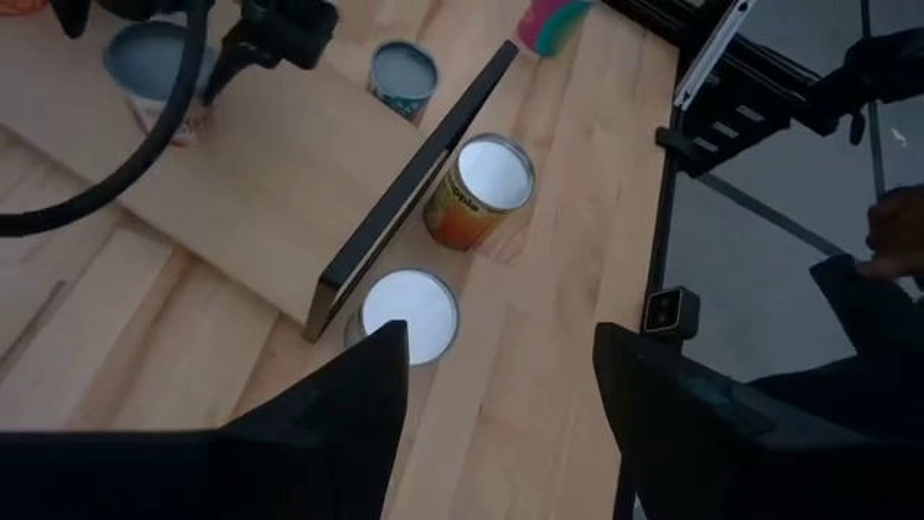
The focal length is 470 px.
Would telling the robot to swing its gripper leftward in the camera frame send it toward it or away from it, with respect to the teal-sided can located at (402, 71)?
toward it

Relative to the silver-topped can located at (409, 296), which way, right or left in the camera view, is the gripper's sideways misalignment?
right

